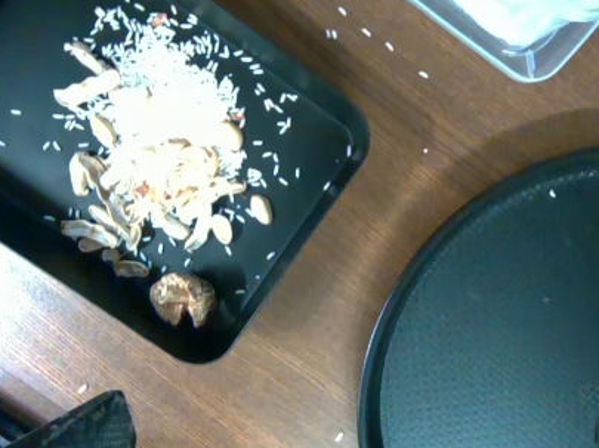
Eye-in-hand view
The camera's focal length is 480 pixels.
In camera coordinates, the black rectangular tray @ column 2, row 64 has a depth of 305 mm.
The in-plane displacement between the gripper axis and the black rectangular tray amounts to 236 mm left and 43 mm up.
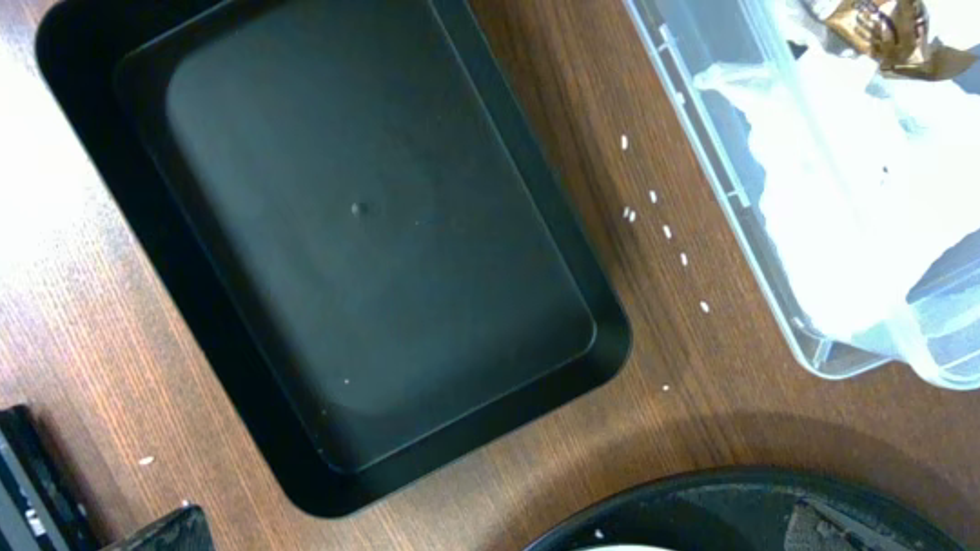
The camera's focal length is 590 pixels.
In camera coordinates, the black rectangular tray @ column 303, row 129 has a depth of 308 mm.
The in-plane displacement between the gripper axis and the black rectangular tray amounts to 105 mm left and 31 mm up.
